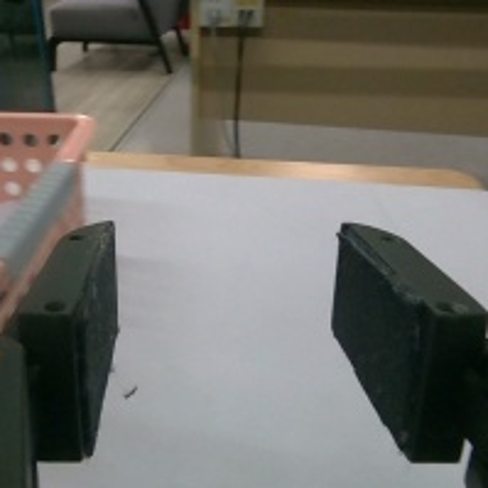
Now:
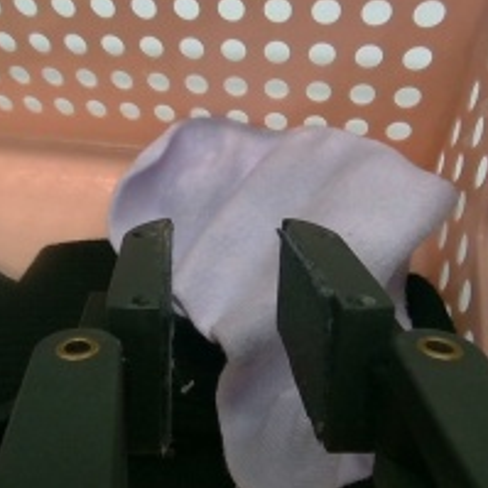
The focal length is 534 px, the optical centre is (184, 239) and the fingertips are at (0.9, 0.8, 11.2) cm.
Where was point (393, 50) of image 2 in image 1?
[21, 160]
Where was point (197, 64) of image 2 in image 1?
out of view
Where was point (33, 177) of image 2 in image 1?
out of view
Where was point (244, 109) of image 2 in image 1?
out of view
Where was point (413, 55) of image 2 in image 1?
[30, 163]
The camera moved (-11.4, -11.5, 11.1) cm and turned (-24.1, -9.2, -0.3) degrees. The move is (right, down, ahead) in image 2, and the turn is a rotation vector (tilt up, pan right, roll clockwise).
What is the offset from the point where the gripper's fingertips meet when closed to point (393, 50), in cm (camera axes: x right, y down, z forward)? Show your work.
In image 1: (21, 160)
Lens distortion: small
With the camera's turn undone = (21, 160) rotated by (24.1, 9.2, 0.3) degrees = (94, -94)
Disparity in x = 94 - 393 = -299 px
Pixels from centre = 94 - 184 = -90 px
Depth = (focal length * move right - pixels from centre * move ahead) / disparity = (534 * (-11.4) - (-90) * 11.1) / (-299) = (-6087.6 - (-999)) / (-299) = -5088.6 / (-299) = 17.0 cm
Right of the camera = (x - centre x) * depth / focal length = (393 - 184) * 17.0 / 534 = 6.7 cm
Down from the camera = (y - centre y) * depth / focal length = (50 - 239) * 17.0 / 534 = -6.0 cm
From the fingertips = (right, down, depth) - fingertips = (6.7, -6.0, 17.0) - (0.9, 0.8, 11.2) = (5.8, -6.8, 5.8) cm
Would the fingertips close on that exact spot? no
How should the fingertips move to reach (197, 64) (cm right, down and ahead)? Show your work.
In image 1: out of view, so can't triangulate
Depth ~ 18.9 cm
Right of the camera = (x - centre x) * depth / focal length = (197 - 184) * 18.9 / 534 = 0.5 cm
Down from the camera = (y - centre y) * depth / focal length = (64 - 239) * 18.9 / 534 = -6.2 cm
From the fingertips = (right, down, depth) - fingertips = (0.5, -6.2, 18.9) - (0.9, 0.8, 11.2) = (-0.4, -7.0, 7.7) cm
Would the fingertips close on that exact spot? no
